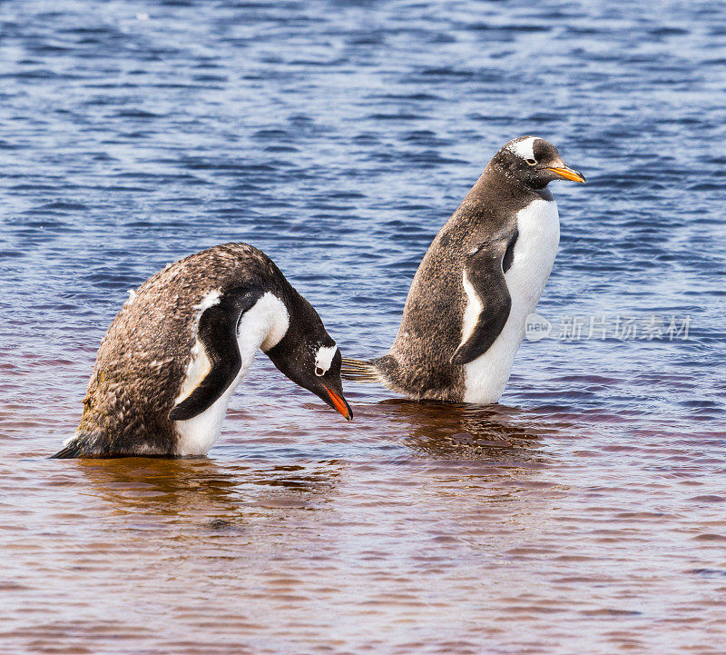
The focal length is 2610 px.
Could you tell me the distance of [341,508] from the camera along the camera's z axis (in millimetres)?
12742

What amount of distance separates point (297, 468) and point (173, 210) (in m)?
12.9

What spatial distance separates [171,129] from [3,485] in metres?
20.8

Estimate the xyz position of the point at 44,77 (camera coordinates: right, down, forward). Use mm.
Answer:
(-4742, -3710, 38875)

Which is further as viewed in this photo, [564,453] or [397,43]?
[397,43]

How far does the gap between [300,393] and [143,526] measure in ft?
17.1

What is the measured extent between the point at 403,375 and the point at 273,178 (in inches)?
505

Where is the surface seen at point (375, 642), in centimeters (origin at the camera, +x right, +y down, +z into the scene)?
(5, 119, 987)

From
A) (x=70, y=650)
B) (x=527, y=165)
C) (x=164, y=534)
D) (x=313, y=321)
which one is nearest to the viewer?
(x=70, y=650)

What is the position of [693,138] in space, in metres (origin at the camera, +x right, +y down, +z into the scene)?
(4.15, -2.37, 32.84)

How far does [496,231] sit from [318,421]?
1.86 metres

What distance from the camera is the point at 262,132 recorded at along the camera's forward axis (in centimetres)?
3328

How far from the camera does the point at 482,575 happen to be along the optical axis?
11.0 meters

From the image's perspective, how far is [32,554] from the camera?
11.2m

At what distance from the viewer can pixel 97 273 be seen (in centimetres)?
2212

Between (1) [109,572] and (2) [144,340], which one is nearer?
(1) [109,572]

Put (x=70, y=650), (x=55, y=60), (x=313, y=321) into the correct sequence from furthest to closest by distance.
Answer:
1. (x=55, y=60)
2. (x=313, y=321)
3. (x=70, y=650)

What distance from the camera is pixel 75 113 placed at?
3494 cm

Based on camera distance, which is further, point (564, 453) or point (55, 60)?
point (55, 60)

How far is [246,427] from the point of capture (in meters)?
15.5

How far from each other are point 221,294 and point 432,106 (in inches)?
928

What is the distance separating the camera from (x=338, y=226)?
25.9 m

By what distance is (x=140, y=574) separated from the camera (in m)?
10.8
